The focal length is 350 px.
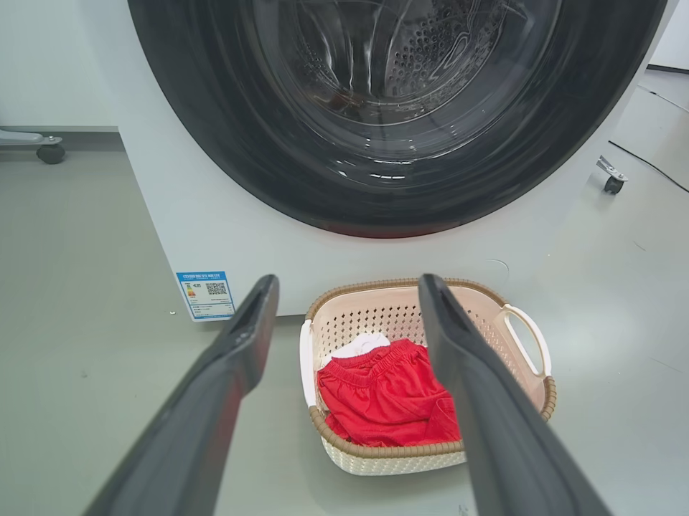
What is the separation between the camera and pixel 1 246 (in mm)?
748

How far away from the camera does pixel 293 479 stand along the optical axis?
1.489ft

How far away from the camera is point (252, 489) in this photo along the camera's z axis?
17.41 inches

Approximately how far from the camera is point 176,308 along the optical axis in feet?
2.18

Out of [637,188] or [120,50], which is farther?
[637,188]

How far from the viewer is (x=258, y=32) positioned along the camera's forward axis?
341mm

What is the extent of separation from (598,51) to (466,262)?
0.32 metres

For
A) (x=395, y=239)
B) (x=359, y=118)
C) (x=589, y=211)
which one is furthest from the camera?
(x=589, y=211)

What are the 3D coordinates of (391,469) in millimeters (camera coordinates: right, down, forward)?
(56, 252, 399)

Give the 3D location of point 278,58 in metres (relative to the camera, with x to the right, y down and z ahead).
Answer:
(-0.068, -0.208, 0.368)

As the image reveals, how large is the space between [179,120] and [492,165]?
1.233ft

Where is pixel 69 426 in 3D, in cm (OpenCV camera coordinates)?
(-40.0, 24.5, 48.2)

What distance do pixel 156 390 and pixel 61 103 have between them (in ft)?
3.38

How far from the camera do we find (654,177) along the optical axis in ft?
4.17

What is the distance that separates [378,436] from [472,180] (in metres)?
0.36

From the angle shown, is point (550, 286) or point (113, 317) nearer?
point (113, 317)

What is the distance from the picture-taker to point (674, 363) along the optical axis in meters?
0.65

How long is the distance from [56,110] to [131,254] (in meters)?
0.69

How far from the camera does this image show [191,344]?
0.61 meters

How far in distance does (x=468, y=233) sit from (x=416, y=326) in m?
0.17

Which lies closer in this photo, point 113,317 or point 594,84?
point 594,84

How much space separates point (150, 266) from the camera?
0.74 m

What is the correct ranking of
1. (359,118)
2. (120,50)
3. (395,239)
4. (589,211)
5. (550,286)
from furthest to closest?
1. (589,211)
2. (550,286)
3. (395,239)
4. (359,118)
5. (120,50)
